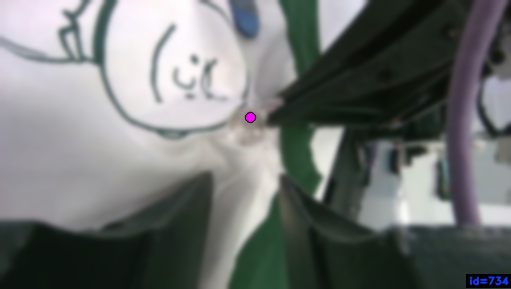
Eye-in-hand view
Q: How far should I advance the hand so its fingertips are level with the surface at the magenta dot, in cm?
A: 5.7 cm
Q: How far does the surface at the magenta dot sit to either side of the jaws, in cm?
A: right: 0.2 cm
